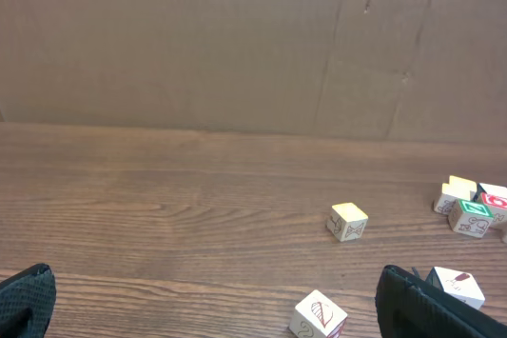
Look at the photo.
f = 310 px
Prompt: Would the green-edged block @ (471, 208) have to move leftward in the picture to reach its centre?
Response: yes

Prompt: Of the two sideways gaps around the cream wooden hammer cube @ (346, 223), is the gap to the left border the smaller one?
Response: no

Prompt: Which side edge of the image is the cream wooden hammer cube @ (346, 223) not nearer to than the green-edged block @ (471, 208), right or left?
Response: right

